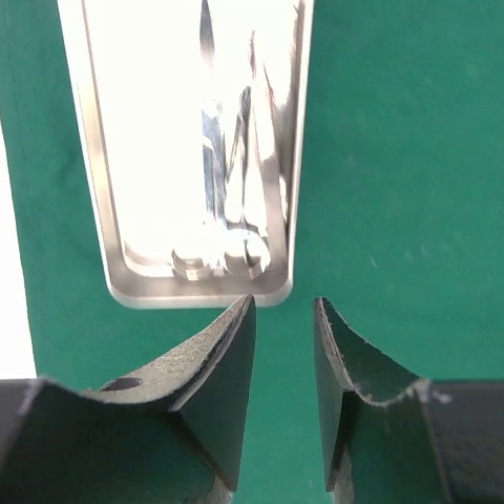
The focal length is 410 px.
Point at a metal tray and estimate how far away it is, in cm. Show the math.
Position in the image: (190, 88)
Edges: (84, 153), (300, 153)
Apparent size = 300 - 84 = 216 px
Actual size ≈ 10.0 cm
Depth = focal length · actual size / apparent size = 410 · 10.0 / 216 = 19.0 cm
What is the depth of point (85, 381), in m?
0.250
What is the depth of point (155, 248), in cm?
21.5
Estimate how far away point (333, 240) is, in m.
0.228
